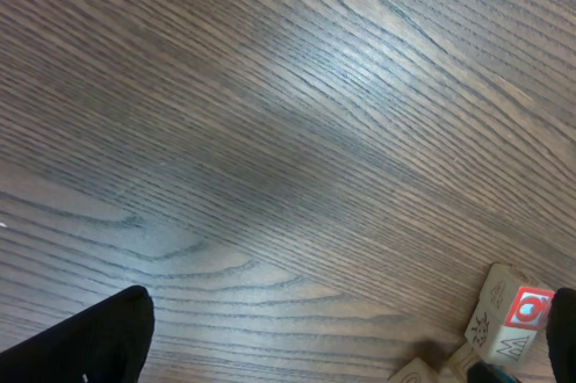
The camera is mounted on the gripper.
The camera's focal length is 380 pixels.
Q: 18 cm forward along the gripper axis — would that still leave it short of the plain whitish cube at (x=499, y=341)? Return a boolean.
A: false
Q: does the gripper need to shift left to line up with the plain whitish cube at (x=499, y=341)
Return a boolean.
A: false
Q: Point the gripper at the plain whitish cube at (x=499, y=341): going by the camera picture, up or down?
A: down
